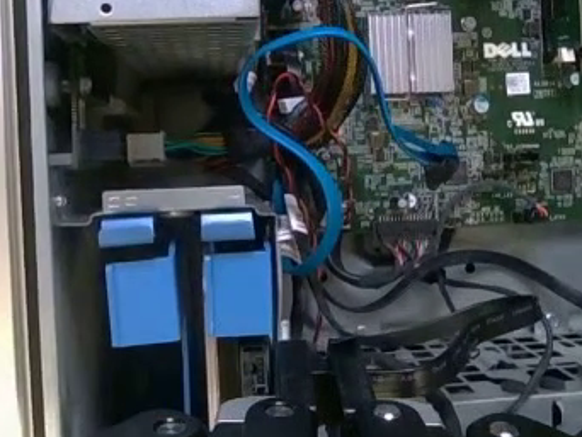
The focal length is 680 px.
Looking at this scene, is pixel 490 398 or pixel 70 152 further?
pixel 490 398

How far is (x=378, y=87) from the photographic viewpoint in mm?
330

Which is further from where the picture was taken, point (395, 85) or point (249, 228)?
point (395, 85)

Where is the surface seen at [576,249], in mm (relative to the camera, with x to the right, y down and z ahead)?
(158, 17, 383)

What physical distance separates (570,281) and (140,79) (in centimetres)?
25.8

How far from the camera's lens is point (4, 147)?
0.342m

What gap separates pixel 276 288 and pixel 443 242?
0.579ft

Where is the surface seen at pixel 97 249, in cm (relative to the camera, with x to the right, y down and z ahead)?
(-6.4, 1.0, 22.2)

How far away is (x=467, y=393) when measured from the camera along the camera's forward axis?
0.299 m

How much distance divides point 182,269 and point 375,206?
0.523 feet

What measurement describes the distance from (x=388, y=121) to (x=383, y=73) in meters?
0.025

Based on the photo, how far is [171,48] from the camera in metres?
0.239

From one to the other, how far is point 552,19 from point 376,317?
0.181m

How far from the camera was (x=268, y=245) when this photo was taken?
213 mm

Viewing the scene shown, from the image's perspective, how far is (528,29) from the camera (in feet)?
1.158

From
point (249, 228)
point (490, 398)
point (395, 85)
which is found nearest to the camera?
point (249, 228)

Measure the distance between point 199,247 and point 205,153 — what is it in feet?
0.226

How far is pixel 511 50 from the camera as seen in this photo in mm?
355

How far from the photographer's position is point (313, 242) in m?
0.281

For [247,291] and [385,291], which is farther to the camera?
[385,291]

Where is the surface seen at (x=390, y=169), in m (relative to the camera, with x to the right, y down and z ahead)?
(0.051, -0.026, 0.352)

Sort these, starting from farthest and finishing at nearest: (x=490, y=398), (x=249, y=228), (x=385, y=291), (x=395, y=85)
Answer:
(x=385, y=291)
(x=395, y=85)
(x=490, y=398)
(x=249, y=228)

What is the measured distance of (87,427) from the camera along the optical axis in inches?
9.51
